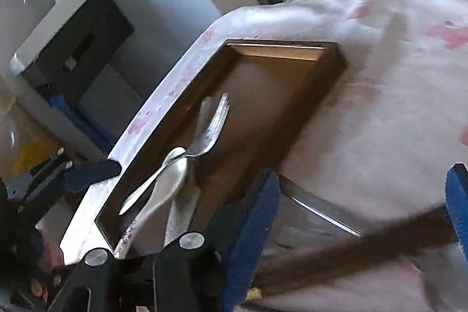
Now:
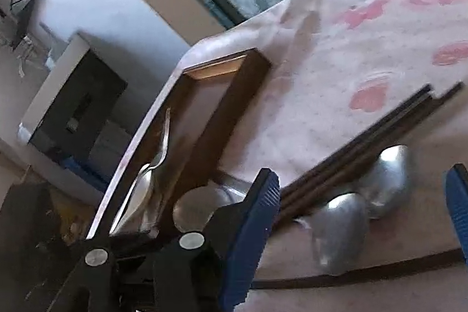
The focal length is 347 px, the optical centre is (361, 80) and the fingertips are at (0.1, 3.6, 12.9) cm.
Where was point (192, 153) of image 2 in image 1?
[246, 148]
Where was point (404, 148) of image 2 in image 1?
out of view
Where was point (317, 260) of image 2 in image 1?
[440, 310]
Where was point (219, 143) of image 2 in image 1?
[281, 143]
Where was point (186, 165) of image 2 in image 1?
[239, 162]
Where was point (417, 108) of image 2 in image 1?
out of view
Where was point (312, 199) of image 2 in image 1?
[425, 240]
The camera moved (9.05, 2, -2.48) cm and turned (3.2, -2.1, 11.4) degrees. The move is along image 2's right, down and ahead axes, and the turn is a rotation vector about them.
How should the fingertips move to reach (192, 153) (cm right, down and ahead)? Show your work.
In image 1: (246, 148)
Lens distortion: too large to triangulate
Estimated depth ≈ 27.2 cm
Right of the camera ≈ -14.7 cm
Down from the camera ≈ 6.4 cm
Offset = (right, down, depth) - fingertips = (-14.7, 6.4, 27.2) - (0.1, 3.6, 12.9) = (-14.8, 2.8, 14.3) cm
Would closing now pinch that exact spot? no
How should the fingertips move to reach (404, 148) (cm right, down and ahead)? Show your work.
In image 1: out of view, so can't triangulate
Estimated depth ≈ 17.3 cm
Right of the camera = (x - centre x) · depth / focal length = (404 - 361) · 17.3 / 347 = 2.1 cm
Down from the camera = (y - centre y) · depth / focal length = (148 - 80) · 17.3 / 347 = 3.4 cm
Offset = (right, down, depth) - fingertips = (2.1, 3.4, 17.3) - (0.1, 3.6, 12.9) = (2.0, -0.2, 4.4) cm
Would closing now pinch that exact spot? no
